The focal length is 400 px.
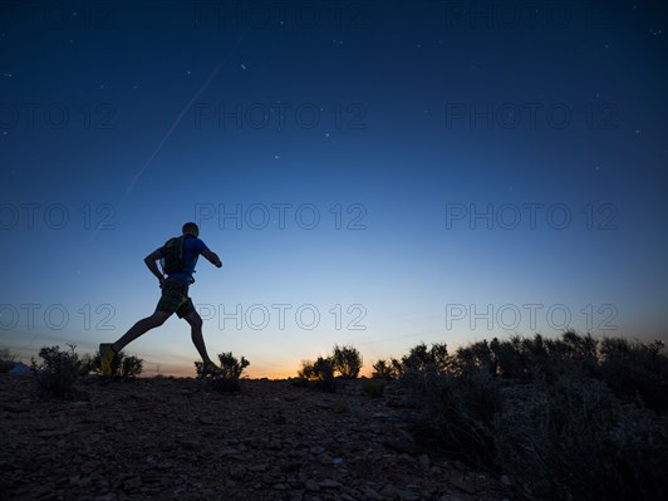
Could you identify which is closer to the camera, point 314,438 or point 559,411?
point 559,411

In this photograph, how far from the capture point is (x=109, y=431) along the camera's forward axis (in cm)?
407

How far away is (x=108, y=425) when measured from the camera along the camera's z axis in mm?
4205

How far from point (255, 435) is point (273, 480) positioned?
3.23ft

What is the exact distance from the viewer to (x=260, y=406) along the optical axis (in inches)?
218

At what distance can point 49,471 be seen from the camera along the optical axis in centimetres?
318

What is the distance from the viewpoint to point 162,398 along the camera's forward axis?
5334mm

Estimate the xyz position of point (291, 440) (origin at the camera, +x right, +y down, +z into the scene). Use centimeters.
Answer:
(-46, 207, 436)

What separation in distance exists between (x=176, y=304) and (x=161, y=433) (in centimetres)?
237

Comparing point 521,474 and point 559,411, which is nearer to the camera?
point 521,474

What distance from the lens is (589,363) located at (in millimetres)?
8851

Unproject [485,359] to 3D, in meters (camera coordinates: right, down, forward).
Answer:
(3.58, 2.61, 9.73)

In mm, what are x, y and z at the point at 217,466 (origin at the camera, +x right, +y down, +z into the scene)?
(-1070, 1986, 3651)

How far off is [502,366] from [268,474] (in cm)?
757

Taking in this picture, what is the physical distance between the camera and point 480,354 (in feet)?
33.6

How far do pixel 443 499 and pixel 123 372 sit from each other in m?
5.08

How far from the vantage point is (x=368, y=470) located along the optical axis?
12.7ft

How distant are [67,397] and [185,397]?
4.69 ft

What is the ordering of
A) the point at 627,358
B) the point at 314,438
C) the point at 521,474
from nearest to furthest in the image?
the point at 521,474
the point at 314,438
the point at 627,358

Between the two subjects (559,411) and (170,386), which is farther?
(170,386)

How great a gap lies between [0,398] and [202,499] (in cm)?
338

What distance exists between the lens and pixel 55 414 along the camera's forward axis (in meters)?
4.33

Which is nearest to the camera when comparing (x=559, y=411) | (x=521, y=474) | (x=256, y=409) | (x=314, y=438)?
(x=521, y=474)
